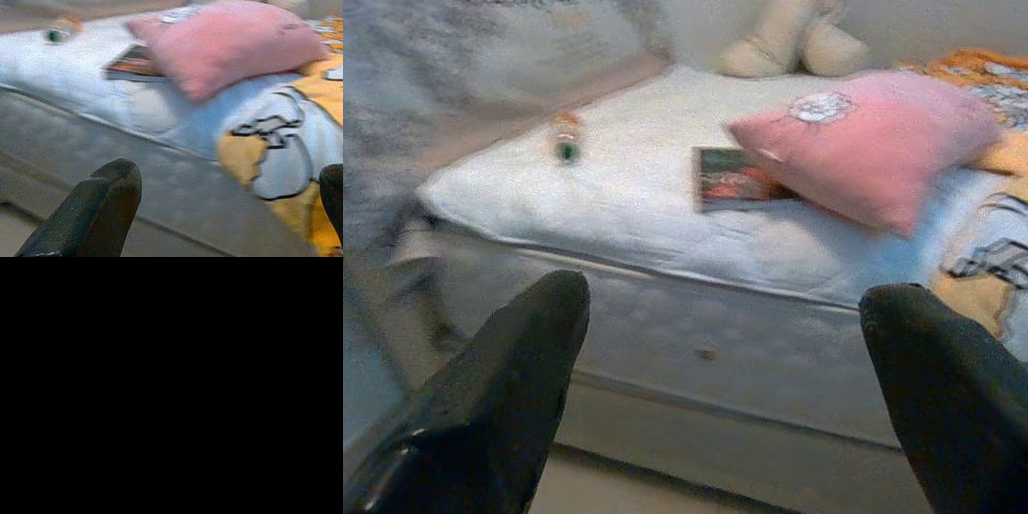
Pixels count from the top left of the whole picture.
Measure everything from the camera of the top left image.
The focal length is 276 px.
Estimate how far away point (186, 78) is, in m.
0.453
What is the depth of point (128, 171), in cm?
9.0
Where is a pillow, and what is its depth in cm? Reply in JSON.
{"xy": [226, 44], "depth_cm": 47.6}
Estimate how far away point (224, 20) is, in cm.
50.3
